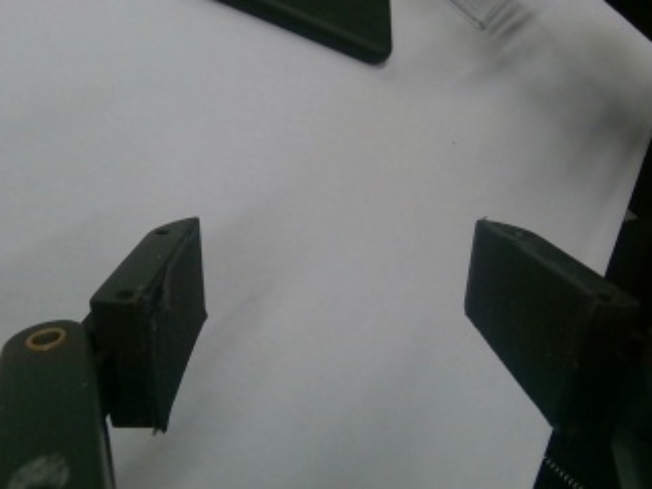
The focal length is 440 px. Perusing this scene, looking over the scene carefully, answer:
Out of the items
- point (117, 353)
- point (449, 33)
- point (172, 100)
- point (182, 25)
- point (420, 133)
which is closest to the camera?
point (117, 353)

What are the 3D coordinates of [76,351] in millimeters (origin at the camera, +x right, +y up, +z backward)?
(-37, -16, -63)

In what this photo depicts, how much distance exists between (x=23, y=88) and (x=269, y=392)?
0.15m

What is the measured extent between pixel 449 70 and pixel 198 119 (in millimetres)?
181

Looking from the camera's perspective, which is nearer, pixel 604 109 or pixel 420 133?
pixel 420 133

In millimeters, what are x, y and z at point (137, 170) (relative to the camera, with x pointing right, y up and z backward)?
(-73, 29, -166)

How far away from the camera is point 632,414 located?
7.2cm

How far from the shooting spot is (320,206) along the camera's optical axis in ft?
0.65

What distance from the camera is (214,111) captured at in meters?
0.20

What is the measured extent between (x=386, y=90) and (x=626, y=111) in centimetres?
25.1

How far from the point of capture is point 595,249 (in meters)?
0.28

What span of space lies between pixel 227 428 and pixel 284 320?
0.04 metres

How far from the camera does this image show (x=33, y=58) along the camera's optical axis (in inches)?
6.58

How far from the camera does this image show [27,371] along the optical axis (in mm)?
58

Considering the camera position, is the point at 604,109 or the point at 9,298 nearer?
the point at 9,298

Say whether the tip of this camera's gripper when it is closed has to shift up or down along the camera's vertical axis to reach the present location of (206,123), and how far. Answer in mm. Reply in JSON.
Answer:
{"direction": "up", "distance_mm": 55}

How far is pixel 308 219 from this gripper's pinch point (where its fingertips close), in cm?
8.2

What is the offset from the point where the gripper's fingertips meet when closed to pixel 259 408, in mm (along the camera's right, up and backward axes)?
(-24, -54, -36)

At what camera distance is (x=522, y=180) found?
0.28 meters

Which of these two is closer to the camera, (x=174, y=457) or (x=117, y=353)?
(x=117, y=353)

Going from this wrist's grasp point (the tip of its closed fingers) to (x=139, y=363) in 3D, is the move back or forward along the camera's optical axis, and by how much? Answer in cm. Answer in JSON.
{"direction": "back", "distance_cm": 4.3}

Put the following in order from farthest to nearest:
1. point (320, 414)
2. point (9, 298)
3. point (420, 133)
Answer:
point (420, 133), point (320, 414), point (9, 298)

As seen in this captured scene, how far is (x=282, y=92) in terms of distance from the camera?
219mm

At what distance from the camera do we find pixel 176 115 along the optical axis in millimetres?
185

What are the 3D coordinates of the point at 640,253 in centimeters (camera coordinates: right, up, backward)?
(20.1, -0.6, -29.9)

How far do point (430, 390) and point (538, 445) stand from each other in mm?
55

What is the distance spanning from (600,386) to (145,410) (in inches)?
2.98
